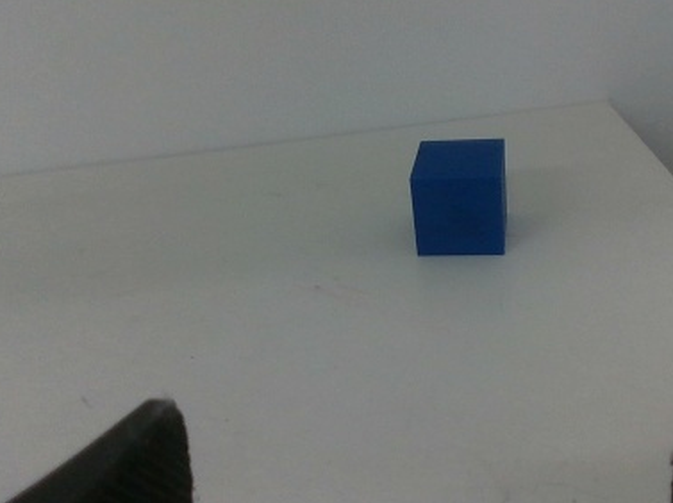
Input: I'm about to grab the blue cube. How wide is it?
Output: 5.1 cm
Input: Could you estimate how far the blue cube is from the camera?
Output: 43.2 cm
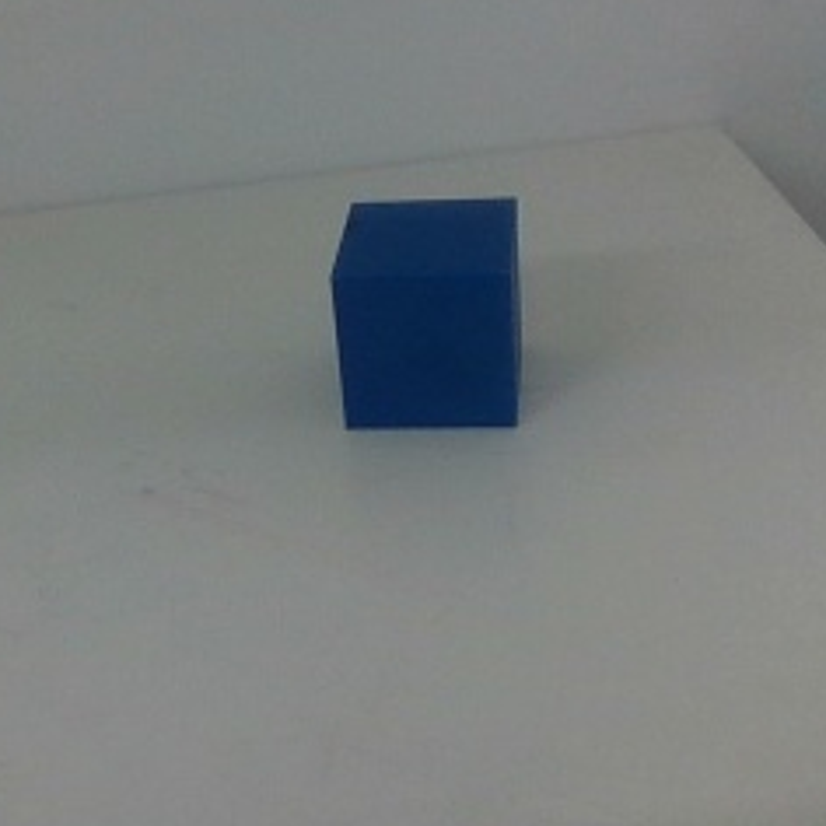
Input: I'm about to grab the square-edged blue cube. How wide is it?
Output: 5.0 cm
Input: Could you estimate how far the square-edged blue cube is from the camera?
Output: 43.1 cm
